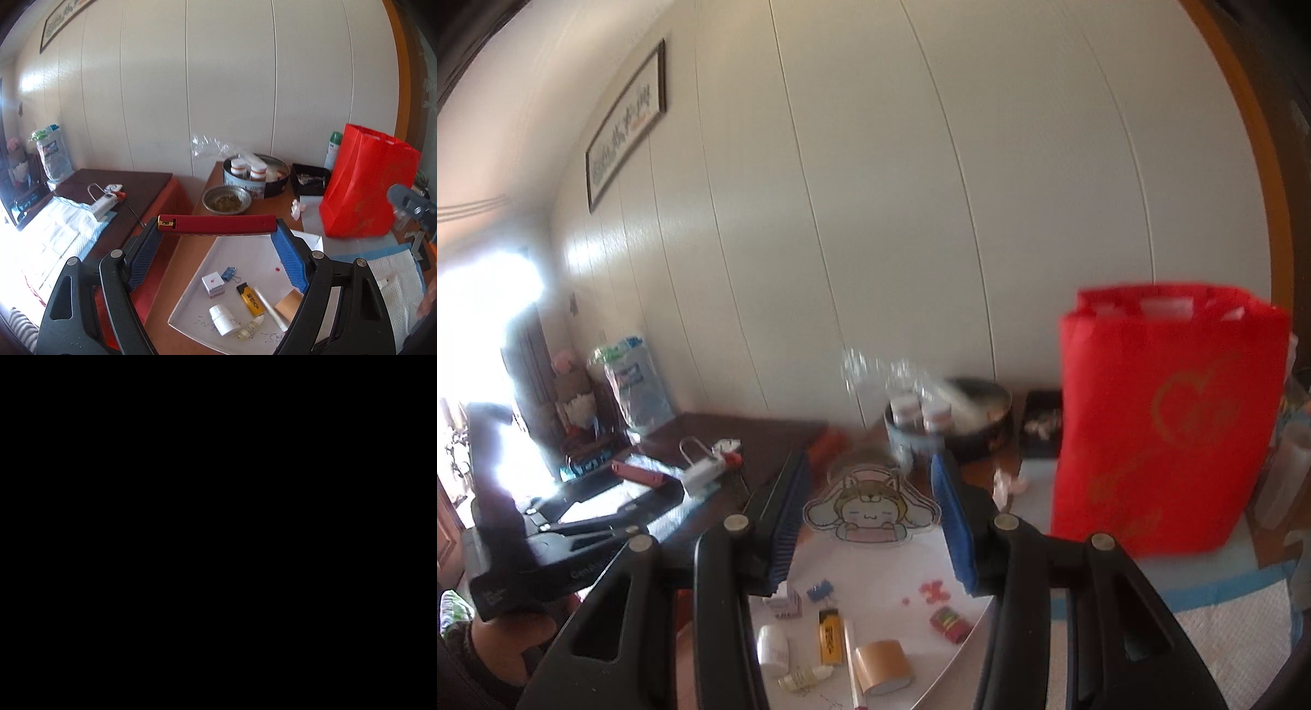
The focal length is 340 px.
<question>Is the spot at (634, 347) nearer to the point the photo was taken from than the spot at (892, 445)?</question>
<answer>no</answer>
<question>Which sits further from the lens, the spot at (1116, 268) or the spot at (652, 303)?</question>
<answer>the spot at (652, 303)</answer>
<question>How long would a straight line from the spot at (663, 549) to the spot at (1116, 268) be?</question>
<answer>0.769 metres</answer>
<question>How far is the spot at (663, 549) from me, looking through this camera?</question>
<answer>0.062 metres</answer>
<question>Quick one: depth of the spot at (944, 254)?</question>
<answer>0.700 metres</answer>
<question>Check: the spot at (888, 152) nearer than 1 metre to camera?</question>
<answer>yes</answer>
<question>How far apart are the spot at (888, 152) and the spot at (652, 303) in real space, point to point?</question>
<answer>1.272 metres</answer>
